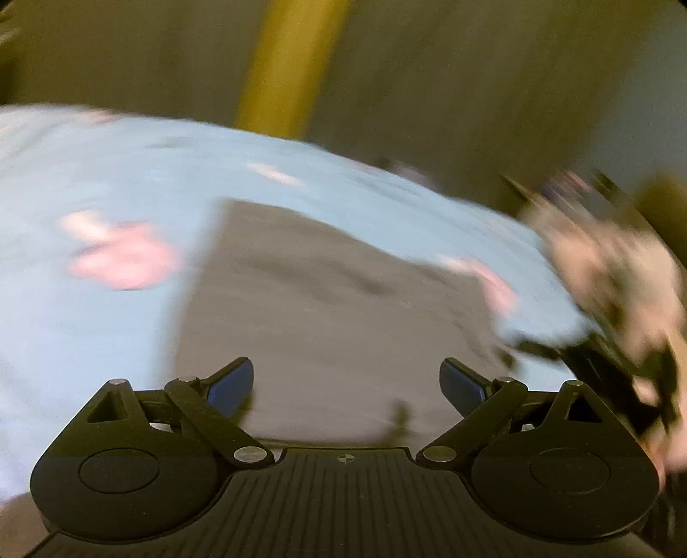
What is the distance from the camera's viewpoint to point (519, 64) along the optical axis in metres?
0.961

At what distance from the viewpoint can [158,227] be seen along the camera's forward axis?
29.5 centimetres

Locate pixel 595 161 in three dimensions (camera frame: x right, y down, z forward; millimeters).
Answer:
(1241, -638, 1159)

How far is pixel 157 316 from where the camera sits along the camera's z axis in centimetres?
23.1

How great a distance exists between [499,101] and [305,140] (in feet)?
2.741

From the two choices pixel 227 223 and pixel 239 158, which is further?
pixel 239 158

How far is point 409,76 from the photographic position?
1023 mm

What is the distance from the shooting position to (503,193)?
139.5cm

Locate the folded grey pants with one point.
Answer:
[326, 300]

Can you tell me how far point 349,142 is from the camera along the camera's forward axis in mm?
1211

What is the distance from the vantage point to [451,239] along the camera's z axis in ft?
1.740

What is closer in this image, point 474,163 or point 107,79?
point 107,79

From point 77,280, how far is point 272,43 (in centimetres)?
106.5

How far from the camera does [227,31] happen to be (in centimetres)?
79.7

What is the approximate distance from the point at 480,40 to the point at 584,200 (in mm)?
776

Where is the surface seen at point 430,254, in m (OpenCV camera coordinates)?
(0.124, -0.051, 0.467)

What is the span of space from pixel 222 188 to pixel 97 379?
0.961 ft

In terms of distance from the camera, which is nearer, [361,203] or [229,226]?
[229,226]
